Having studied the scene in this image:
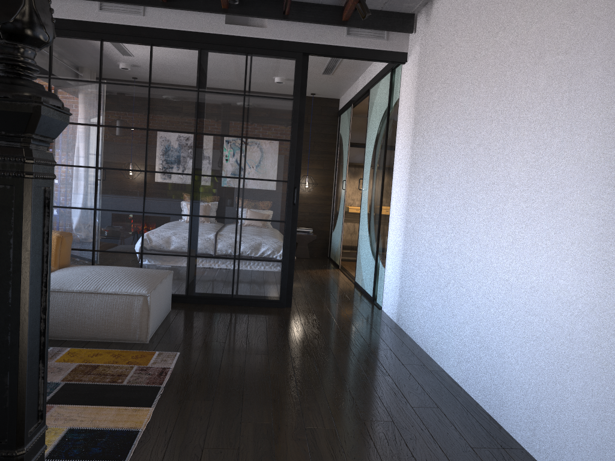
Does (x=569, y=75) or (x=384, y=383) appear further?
(x=384, y=383)

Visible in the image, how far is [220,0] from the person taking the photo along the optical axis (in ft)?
14.8

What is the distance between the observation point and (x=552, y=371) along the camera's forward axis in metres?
2.27

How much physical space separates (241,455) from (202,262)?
2.89 meters

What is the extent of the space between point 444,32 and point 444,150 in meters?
0.92

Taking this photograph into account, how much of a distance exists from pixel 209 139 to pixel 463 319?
280 cm

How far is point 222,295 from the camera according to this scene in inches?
196

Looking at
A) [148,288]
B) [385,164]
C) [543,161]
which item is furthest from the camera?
[385,164]

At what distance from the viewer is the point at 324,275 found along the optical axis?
721 centimetres

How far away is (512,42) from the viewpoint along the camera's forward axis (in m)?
2.84

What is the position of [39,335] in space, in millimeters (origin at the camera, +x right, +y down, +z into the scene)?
(-652, 246, 1295)

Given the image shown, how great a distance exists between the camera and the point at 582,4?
222 cm

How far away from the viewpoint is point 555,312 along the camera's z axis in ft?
7.48

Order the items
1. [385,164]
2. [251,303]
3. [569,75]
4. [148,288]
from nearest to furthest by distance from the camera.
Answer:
[569,75]
[148,288]
[251,303]
[385,164]

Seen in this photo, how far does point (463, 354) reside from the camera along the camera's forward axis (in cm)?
321

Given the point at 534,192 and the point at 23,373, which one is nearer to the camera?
the point at 23,373

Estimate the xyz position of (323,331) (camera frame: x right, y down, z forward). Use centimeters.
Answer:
(13, 78, 429)

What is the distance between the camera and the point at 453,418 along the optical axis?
274 centimetres

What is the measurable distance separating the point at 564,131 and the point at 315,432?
174 cm

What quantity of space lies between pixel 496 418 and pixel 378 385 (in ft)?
2.25

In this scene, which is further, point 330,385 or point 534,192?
point 330,385

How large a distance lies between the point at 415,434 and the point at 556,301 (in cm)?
90

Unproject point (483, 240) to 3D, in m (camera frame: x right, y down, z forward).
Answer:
(1.00, 0.04, 3.04)
